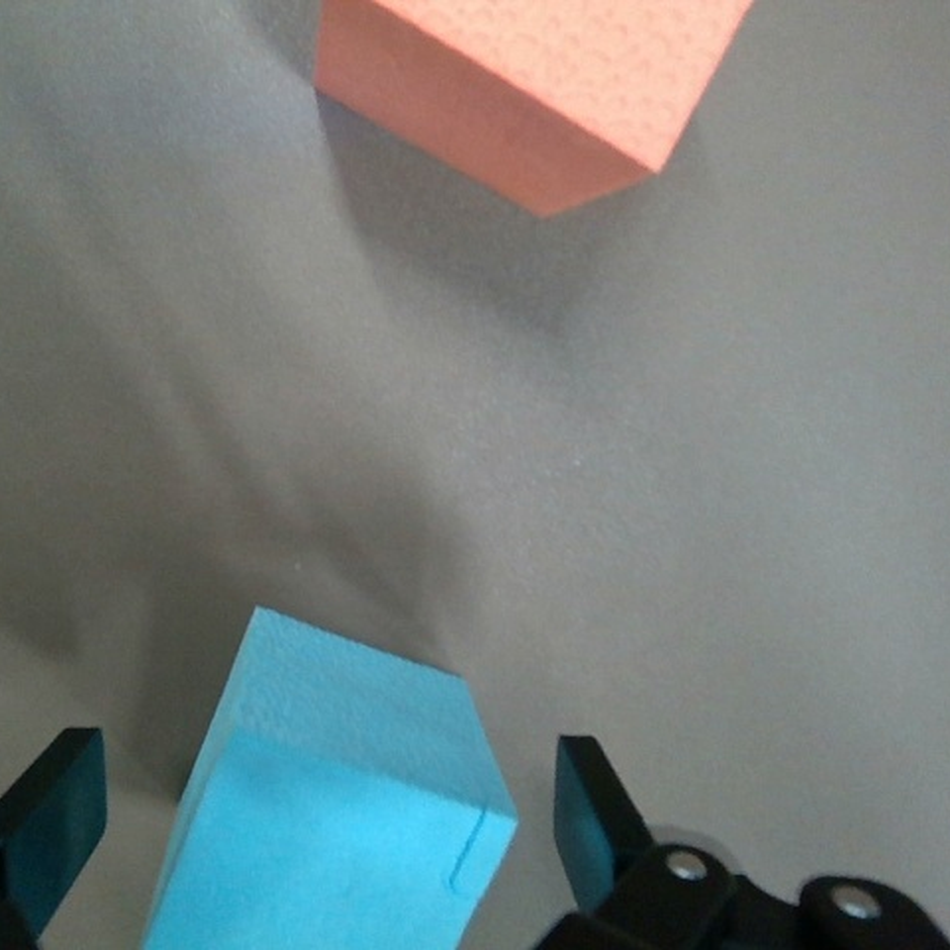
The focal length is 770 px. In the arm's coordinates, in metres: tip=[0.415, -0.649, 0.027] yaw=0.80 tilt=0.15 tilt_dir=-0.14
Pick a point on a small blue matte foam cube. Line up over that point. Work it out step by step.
Small blue matte foam cube: pixel (345, 820)
Spot straight below the gripper: (332, 773)
Offset right in the image ≈ 0.002 m
Offset up in the image ≈ 0.011 m, after correcting for the viewing angle (in raw pixels, the point is below the landing spot)
Image right, in the arm's axes = (cos(yaw), sin(yaw)) = (cos(0.80), sin(0.80)) = (0.697, 0.717)
Image up, in the arm's axes = (-sin(yaw), cos(yaw)) = (-0.717, 0.697)
Move = offset right × image right + offset up × image up = 0.002 × (0.697, 0.717) + 0.011 × (-0.717, 0.697) = (-0.006, 0.009) m
New position = tip + move = (0.415, -0.649) + (-0.006, 0.009) = (0.409, -0.640) m
Distance to move = √((-0.006)² + 0.009²) = 0.011 m
Already lined up (within 0.02 m)? 0.011 < 0.02, so yes
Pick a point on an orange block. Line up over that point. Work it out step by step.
Orange block: pixel (557, 99)
Spot straight below the gripper: (332, 773)
Offset right in the image ≈ 0.037 m
Offset up in the image ≈ 0.127 m
Image right, in the arm's axes = (cos(yaw), sin(yaw)) = (cos(0.80), sin(0.80)) = (0.697, 0.717)
Image up, in the arm's axes = (-sin(yaw), cos(yaw)) = (-0.717, 0.697)
Move = offset right × image right + offset up × image up = 0.037 × (0.697, 0.717) + 0.127 × (-0.717, 0.697) = (-0.065, 0.115) m
New position = tip + move = (0.415, -0.649) + (-0.065, 0.115) = (0.350, -0.534) m
Distance to move = √((-0.065)² + 0.115²) = 0.132 m
Already lined up (within 0.02 m)? 0.132 ≥ 0.02, so no
